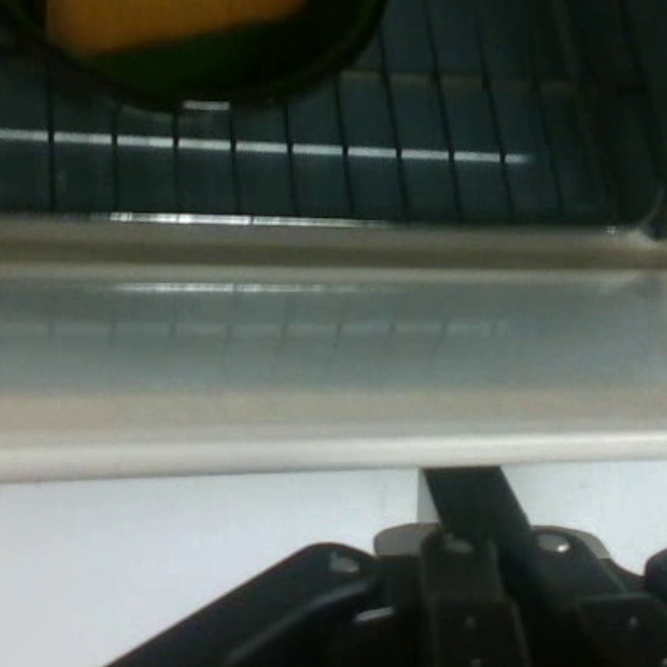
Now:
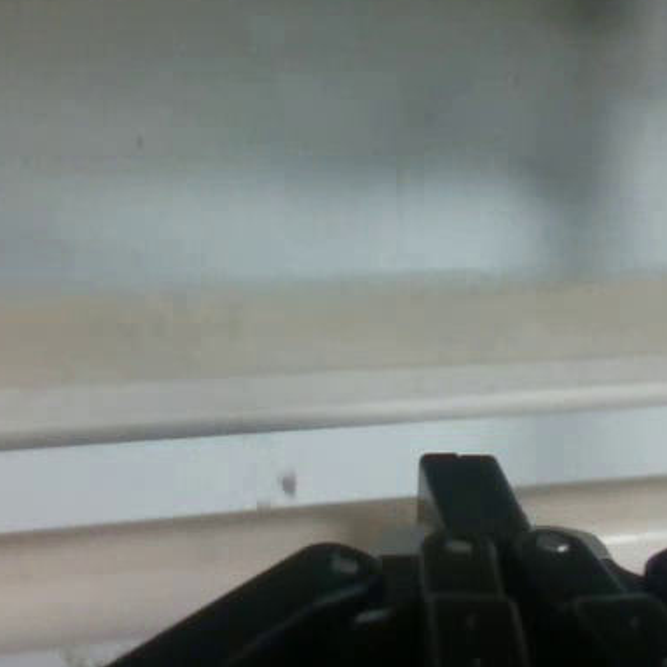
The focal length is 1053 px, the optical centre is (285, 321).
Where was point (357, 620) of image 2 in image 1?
moved
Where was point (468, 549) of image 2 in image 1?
on the gripper
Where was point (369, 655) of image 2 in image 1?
moved
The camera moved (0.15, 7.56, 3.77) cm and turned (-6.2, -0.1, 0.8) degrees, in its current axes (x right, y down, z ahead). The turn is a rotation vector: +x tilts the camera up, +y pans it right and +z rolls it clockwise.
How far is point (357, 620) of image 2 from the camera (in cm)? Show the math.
Match in image 1: it moved, so can't triangulate
Depth by eye ≈ 12.7 cm
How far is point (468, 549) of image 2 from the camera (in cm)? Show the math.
Match in image 1: it moves with the camera, so can't triangulate
Depth by eye ≈ 13.5 cm
